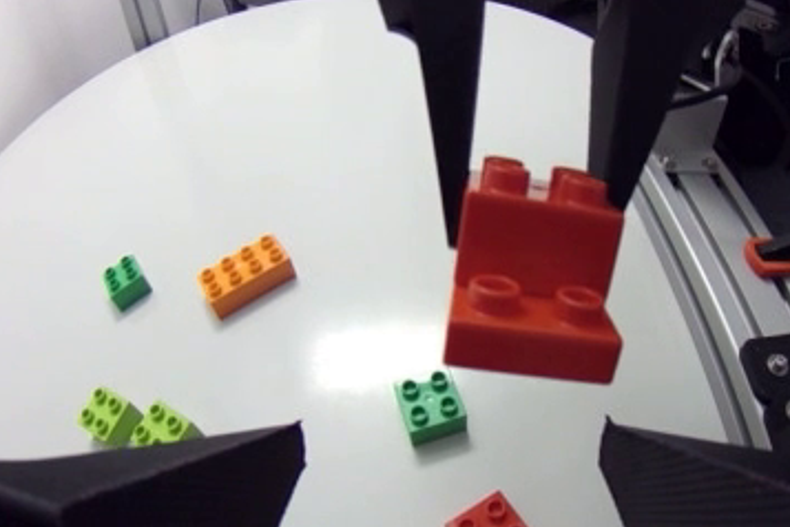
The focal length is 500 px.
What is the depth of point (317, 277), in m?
0.338
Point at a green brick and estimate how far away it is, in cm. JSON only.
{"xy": [430, 399], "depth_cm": 25.9}
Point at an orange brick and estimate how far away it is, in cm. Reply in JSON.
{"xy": [253, 269], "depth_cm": 31.6}
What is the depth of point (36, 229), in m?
0.400
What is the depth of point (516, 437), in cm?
26.4
